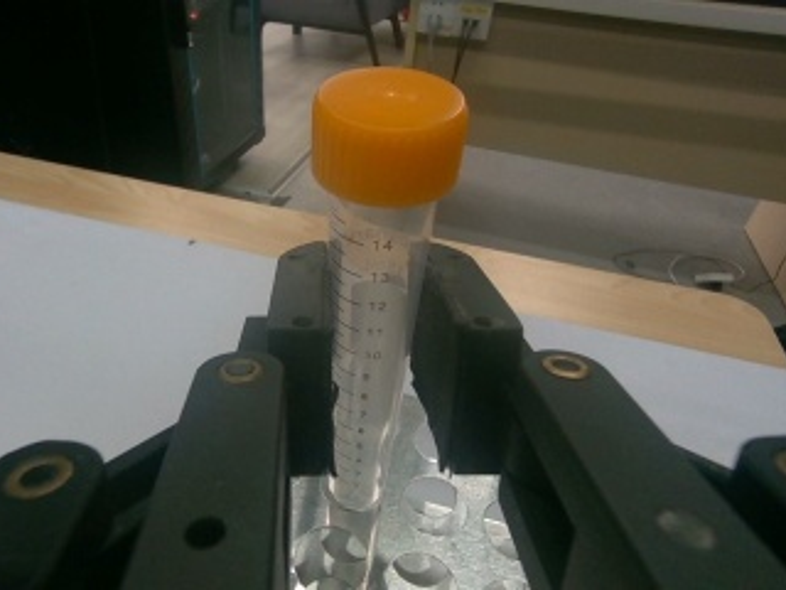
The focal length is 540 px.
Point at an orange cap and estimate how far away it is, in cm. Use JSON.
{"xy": [389, 111], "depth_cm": 6.2}
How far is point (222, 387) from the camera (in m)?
0.070
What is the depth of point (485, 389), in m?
0.079
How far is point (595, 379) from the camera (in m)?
0.071
